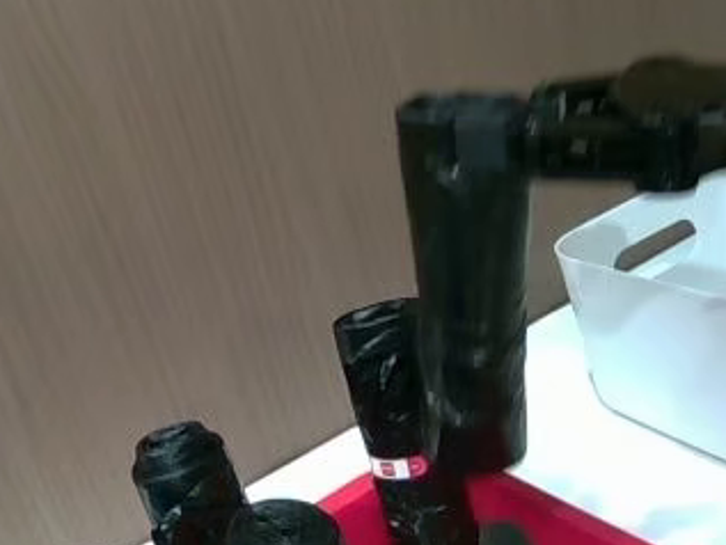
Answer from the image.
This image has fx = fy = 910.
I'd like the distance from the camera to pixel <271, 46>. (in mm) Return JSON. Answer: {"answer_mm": 582}
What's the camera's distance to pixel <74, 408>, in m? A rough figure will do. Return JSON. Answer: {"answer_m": 0.55}
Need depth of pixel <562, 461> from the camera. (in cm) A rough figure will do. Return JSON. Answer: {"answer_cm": 58}
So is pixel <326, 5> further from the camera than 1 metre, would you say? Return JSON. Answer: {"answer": false}
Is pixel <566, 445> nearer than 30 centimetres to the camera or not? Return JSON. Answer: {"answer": false}
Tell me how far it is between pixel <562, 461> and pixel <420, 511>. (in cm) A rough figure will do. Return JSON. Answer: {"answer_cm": 17}
